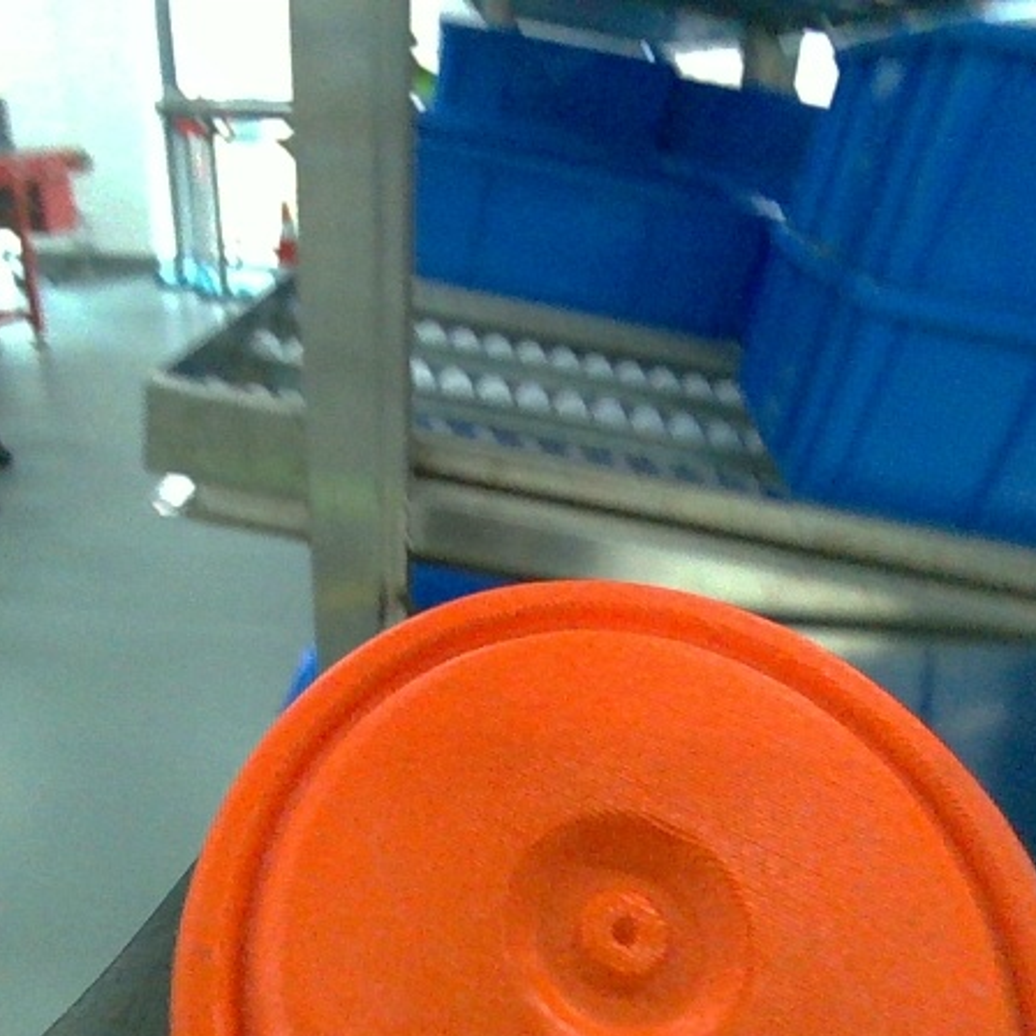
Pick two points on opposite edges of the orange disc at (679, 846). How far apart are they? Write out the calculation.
Actual size ≈ 6.0 cm
Edge pixels: (206, 846), (1020, 846)
Apparent size = 1020 - 206 = 814 px
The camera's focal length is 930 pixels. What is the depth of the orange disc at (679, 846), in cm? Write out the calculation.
Depth = focal length × actual size / apparent size = 930 × 6.0 / 814 = 6.9 cm
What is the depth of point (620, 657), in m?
0.07
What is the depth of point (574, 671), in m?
0.07
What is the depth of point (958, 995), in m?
0.06
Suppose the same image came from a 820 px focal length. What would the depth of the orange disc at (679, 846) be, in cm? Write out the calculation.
Depth = focal length × actual size / apparent size = 820 × 6.0 / 814 = 6.0 cm
